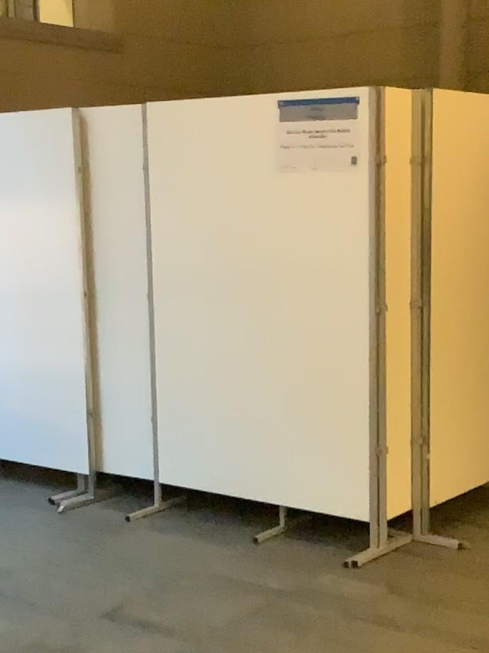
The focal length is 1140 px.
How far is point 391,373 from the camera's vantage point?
4694 millimetres

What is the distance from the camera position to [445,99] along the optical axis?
474 centimetres

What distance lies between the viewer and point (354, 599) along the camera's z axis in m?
4.24

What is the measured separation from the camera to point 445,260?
4.85 m

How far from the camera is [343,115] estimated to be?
4.68 m

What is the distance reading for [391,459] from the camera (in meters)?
4.77

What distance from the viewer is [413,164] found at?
15.3 feet

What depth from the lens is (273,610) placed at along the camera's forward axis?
4162mm

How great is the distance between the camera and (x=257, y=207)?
4.94 metres
